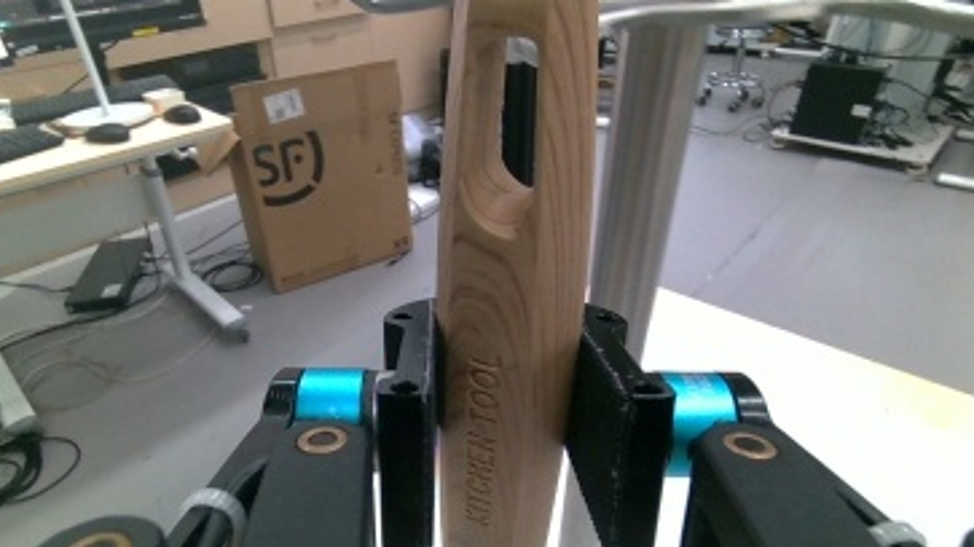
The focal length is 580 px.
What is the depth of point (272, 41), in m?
2.467
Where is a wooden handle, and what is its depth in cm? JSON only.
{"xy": [516, 226], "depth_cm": 8.4}
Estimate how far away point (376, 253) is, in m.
2.054
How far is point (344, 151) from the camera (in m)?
1.799
